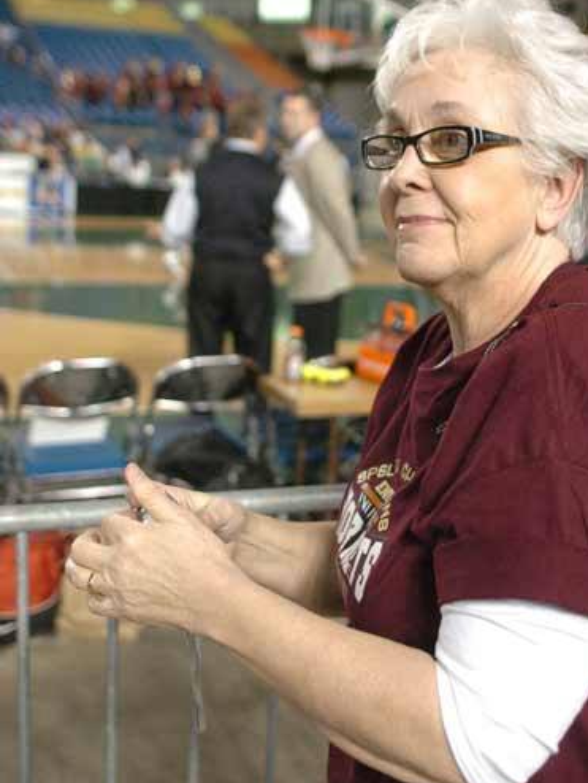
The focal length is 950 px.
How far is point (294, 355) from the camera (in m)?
3.928
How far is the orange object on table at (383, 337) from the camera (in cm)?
393.6
